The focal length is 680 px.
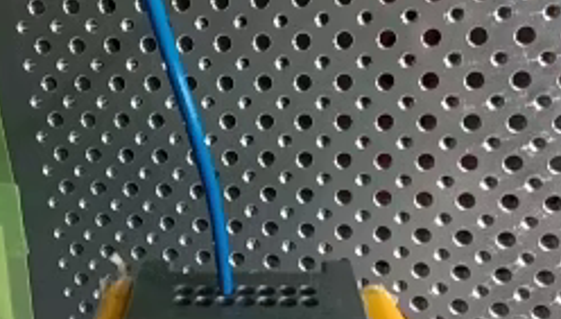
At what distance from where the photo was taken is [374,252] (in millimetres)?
367

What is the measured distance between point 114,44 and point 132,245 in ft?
0.38

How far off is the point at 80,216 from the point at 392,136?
18.5 centimetres

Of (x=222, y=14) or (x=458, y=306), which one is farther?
(x=458, y=306)

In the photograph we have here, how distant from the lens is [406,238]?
14.20 inches

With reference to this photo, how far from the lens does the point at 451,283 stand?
0.36m

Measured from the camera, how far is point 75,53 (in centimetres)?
36.2

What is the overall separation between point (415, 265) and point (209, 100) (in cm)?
14.1

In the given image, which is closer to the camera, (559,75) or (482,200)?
(559,75)

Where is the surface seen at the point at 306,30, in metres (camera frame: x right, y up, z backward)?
(0.012, 0.062, -0.336)

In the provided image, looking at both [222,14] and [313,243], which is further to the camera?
[313,243]

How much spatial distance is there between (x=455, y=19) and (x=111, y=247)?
228 mm

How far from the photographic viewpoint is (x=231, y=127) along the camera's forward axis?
360 millimetres

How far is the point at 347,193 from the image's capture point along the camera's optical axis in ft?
1.19

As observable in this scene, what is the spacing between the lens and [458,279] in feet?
1.19

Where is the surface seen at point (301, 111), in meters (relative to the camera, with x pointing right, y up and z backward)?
(0.011, 0.024, -0.350)

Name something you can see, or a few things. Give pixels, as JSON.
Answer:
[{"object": "grey connector", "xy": [245, 315]}]

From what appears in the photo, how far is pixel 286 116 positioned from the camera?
0.35 m
